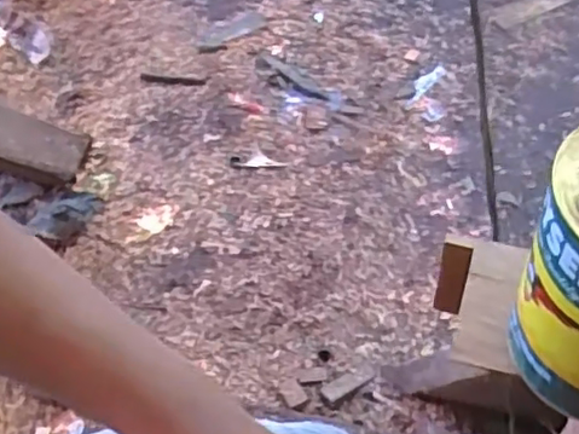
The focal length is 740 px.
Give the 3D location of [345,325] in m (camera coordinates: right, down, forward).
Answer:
(0.120, 0.232, 1.572)

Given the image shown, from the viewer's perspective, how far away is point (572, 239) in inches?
18.93

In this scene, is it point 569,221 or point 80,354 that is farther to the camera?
point 569,221

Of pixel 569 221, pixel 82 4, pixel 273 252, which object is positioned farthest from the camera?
pixel 82 4

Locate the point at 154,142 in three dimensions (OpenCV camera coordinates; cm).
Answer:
(-34.0, -19.0, 191.2)

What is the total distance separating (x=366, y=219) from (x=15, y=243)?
1394 mm

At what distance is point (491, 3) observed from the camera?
206.2 cm

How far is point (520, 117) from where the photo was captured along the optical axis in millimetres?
1808

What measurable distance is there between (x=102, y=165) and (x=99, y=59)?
1.170 feet

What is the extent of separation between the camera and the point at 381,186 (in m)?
1.771

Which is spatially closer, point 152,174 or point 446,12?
point 152,174

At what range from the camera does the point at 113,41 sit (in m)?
2.093

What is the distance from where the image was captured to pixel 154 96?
197.5 centimetres

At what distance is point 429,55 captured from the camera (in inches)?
79.92

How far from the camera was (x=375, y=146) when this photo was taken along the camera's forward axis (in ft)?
6.118

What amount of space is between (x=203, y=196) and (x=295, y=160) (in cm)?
24.5

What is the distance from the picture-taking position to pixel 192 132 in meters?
1.923

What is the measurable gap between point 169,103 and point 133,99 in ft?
0.304

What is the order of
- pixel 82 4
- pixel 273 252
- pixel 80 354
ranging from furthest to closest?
pixel 82 4 → pixel 273 252 → pixel 80 354

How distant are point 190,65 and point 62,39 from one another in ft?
1.273

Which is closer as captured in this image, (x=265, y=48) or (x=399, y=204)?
(x=399, y=204)

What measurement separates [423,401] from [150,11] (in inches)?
52.56

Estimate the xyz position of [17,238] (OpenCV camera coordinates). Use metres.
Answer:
(-0.133, 0.011, 0.374)
